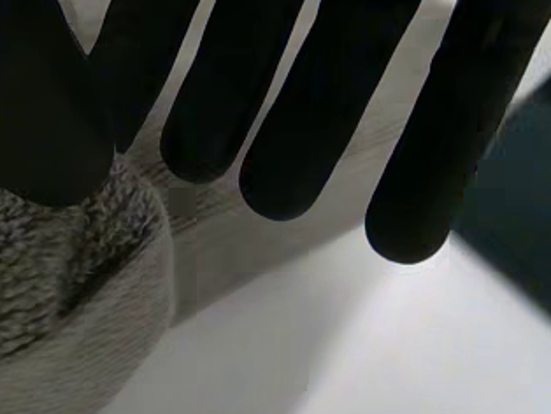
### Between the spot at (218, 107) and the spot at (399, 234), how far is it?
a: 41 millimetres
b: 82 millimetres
a

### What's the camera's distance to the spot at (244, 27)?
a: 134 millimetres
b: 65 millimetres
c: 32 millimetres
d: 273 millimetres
a

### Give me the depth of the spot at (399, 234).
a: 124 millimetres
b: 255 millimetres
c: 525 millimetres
a

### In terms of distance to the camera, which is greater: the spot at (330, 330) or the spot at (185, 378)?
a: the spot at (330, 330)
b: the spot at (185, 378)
a

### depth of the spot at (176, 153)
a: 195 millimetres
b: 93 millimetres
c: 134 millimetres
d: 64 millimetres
c

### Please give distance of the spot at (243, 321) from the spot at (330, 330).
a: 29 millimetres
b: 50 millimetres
a

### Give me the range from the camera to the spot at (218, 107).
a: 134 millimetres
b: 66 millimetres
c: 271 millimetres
a

